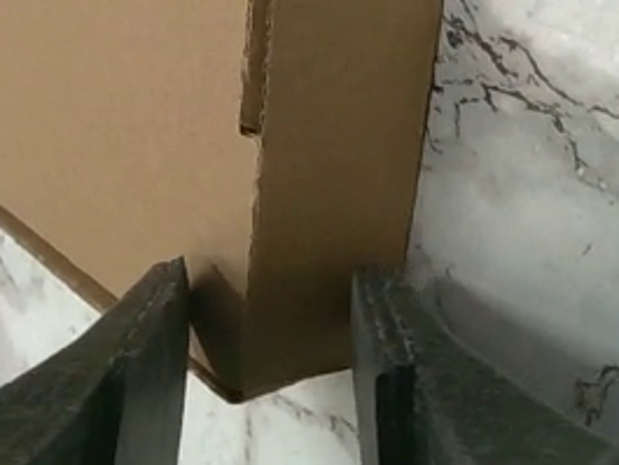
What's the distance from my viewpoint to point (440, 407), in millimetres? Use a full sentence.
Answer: From where the picture was taken, point (440, 407) is about 87 millimetres away.
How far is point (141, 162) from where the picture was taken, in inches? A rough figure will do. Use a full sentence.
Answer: Point (141, 162) sits 6 inches from the camera.
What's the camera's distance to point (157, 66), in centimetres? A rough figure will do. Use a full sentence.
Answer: Seen from the camera, point (157, 66) lies at a depth of 15 centimetres.
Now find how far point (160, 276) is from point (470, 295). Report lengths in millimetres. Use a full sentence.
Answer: A string stretched from point (470, 295) to point (160, 276) would measure 48 millimetres.
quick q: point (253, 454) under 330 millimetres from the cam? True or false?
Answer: true
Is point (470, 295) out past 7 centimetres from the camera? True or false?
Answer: true
